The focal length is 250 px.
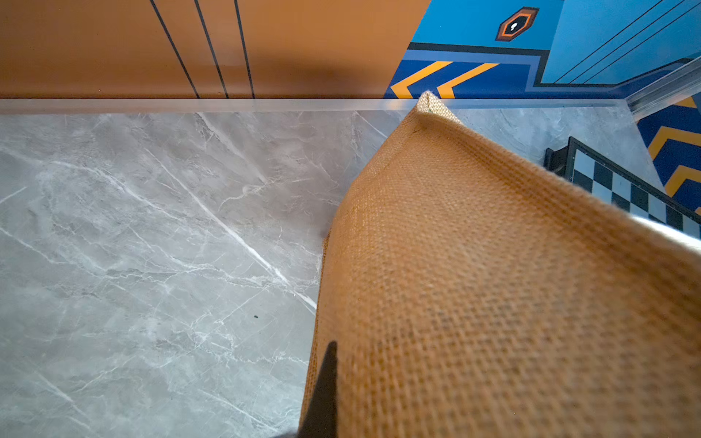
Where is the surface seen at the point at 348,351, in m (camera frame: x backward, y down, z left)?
(-0.075, 0.039, -0.001)

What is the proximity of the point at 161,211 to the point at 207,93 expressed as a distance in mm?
159

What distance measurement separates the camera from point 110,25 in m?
0.233

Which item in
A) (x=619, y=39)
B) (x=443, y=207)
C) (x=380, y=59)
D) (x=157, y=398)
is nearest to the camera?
(x=443, y=207)

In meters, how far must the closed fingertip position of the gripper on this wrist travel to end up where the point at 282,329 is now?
0.206

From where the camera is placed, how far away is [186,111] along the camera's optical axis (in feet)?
1.010

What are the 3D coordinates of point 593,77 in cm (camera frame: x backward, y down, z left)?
(-43.0, -22.7, -43.8)

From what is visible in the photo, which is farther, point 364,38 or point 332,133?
point 332,133

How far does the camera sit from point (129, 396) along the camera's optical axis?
236mm

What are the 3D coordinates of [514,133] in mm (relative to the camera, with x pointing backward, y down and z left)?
(-414, -130, -288)

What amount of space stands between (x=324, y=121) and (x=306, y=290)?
0.214 metres

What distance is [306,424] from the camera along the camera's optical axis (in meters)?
0.060

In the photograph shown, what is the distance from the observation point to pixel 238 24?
0.827 ft

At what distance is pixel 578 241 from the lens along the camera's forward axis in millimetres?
64

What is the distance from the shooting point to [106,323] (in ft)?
0.801

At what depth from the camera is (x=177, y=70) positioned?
29.0 cm

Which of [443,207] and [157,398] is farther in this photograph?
[157,398]

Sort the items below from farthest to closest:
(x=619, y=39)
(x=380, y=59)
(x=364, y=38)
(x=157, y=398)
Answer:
(x=619, y=39), (x=380, y=59), (x=364, y=38), (x=157, y=398)

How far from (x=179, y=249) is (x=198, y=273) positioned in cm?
3.2

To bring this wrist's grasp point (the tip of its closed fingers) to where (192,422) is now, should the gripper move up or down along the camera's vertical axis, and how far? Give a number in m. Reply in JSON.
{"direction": "down", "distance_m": 0.140}

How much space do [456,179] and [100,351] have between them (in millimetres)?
345

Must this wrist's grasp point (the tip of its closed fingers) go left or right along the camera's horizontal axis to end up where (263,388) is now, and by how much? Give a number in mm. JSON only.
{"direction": "left", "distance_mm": 85}

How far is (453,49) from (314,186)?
0.253 metres

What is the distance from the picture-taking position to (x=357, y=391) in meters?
0.067

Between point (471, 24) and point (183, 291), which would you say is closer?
point (183, 291)

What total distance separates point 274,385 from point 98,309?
19.1cm

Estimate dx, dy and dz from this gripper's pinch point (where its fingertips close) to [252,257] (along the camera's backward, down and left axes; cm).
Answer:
(-19.1, -0.5, 10.7)
